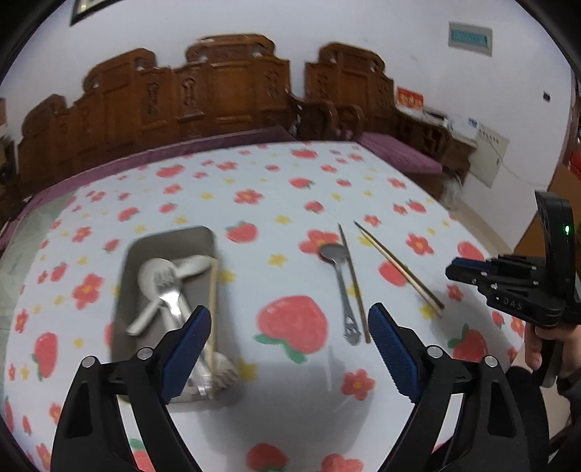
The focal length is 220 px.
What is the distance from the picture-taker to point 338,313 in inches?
9.94

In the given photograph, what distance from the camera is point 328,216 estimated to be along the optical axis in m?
0.391

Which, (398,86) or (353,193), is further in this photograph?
(398,86)

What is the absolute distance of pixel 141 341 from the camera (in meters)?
0.199

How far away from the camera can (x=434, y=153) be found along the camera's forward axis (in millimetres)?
1080

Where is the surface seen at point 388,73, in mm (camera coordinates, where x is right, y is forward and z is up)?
(723, 1153, 1273)

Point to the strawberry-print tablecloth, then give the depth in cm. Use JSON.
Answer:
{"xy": [291, 188], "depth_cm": 45.5}

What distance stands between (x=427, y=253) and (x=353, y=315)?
19.9 cm

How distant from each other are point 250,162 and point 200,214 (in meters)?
0.249

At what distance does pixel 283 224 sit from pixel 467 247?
381mm

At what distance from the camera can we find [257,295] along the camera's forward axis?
0.266 meters

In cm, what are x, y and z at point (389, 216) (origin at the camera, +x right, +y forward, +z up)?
(19.5, 40.7, 6.1)

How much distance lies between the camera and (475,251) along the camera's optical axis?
0.352 metres

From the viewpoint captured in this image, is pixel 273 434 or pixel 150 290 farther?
pixel 150 290

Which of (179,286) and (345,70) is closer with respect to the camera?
(179,286)

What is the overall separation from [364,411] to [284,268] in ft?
0.671

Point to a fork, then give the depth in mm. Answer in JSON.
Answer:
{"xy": [169, 294], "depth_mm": 223}

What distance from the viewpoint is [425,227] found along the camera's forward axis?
0.392 metres

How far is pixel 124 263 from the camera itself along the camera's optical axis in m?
0.216

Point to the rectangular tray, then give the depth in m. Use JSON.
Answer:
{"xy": [125, 290], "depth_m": 0.204}
